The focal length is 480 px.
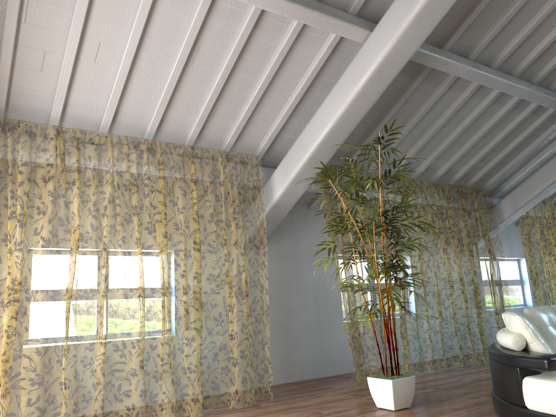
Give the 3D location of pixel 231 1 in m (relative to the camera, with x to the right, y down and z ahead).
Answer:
(-0.38, -1.67, 3.89)

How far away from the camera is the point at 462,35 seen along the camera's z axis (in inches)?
195

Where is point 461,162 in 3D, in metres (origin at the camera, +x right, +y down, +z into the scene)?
(2.66, -0.67, 6.99)

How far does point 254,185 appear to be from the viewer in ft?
35.7

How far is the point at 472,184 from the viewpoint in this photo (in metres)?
7.50

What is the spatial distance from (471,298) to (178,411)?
6723 mm

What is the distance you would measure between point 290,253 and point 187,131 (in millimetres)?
2294

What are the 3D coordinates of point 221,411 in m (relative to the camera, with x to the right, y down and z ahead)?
(-0.53, 1.89, 4.49)

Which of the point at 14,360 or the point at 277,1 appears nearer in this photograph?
the point at 277,1

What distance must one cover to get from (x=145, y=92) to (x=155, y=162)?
6.63 metres

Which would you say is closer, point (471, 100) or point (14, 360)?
point (471, 100)

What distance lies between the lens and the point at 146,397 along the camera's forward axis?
9.78 m

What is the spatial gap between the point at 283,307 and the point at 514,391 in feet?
10.5

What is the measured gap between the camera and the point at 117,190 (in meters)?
11.4

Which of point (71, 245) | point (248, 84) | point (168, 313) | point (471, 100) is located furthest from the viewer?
point (168, 313)

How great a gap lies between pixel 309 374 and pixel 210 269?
487 centimetres

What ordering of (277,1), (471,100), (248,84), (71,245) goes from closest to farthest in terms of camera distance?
(277,1) → (248,84) → (471,100) → (71,245)

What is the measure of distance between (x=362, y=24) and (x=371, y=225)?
177 centimetres

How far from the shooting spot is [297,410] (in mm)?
4357

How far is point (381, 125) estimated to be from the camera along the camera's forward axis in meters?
5.65

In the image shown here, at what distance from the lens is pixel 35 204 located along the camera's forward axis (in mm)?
11018

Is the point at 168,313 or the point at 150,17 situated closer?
the point at 150,17

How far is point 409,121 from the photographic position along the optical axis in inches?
229
